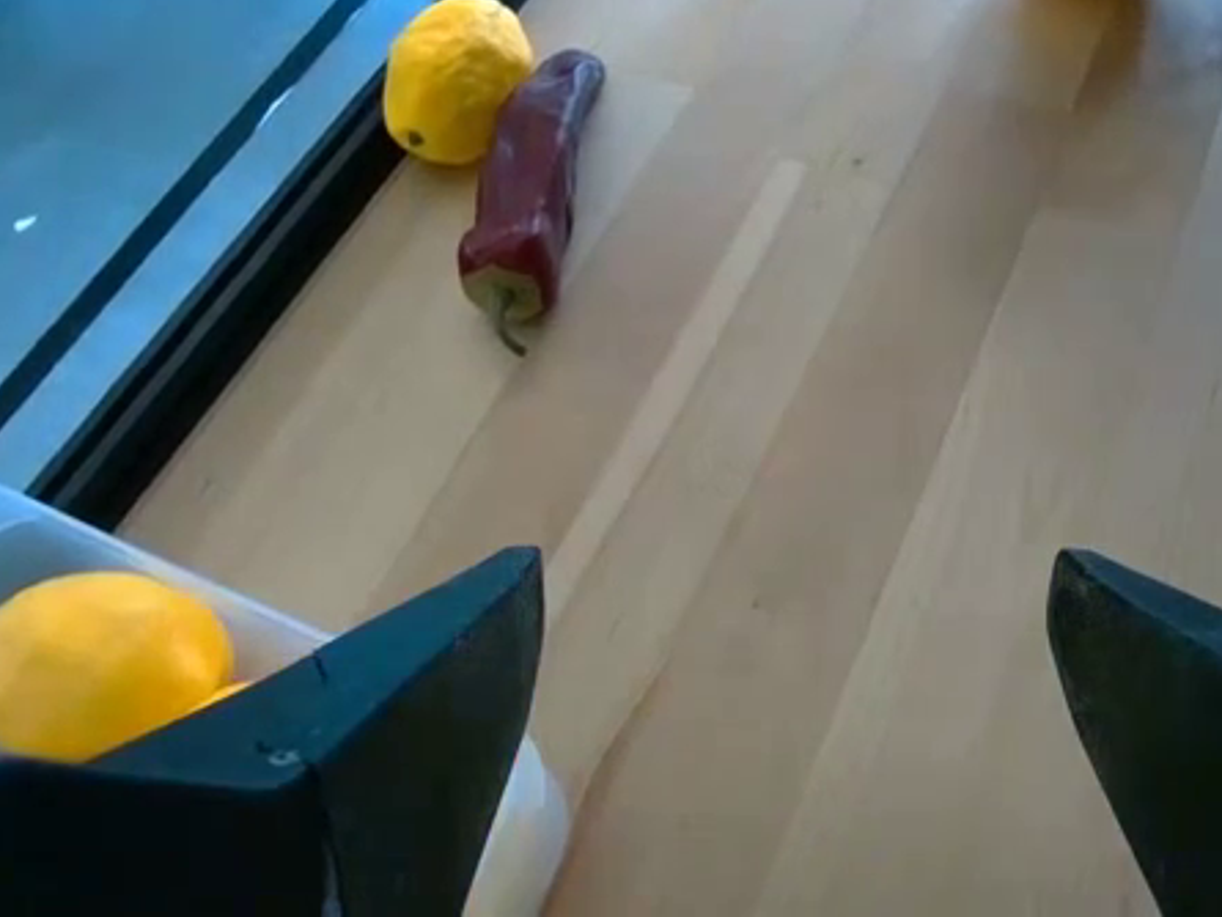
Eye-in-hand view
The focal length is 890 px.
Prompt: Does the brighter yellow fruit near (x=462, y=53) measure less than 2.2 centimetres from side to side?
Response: No.

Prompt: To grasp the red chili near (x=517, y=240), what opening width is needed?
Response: ~3.2 centimetres.

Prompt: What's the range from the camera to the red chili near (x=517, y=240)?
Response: ~28.7 centimetres.

